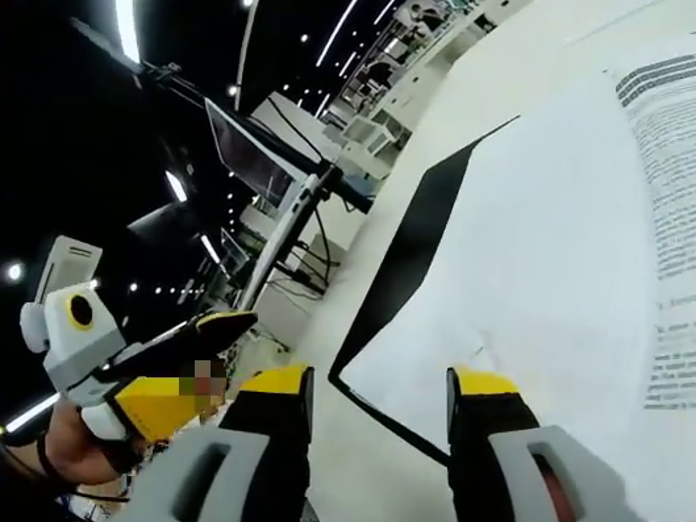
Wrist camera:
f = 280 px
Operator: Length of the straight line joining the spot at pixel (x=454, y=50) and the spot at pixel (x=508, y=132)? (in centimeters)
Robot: 303.2 cm
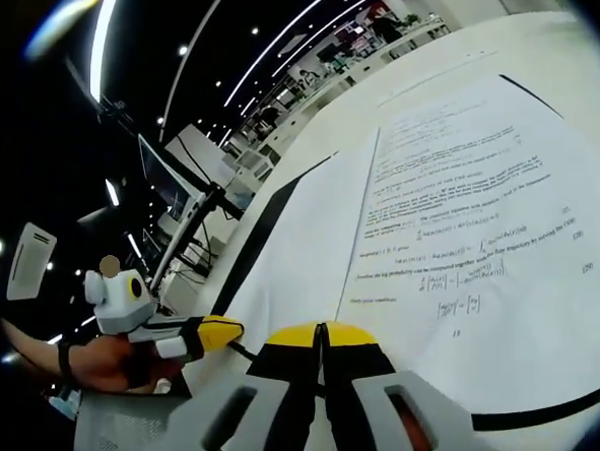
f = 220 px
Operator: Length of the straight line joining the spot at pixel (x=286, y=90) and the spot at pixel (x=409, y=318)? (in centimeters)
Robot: 616.5 cm
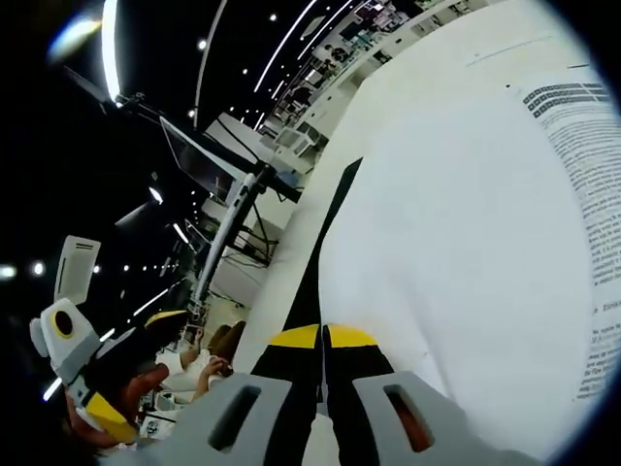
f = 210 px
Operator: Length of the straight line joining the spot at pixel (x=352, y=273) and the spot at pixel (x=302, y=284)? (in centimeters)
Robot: 10.1 cm
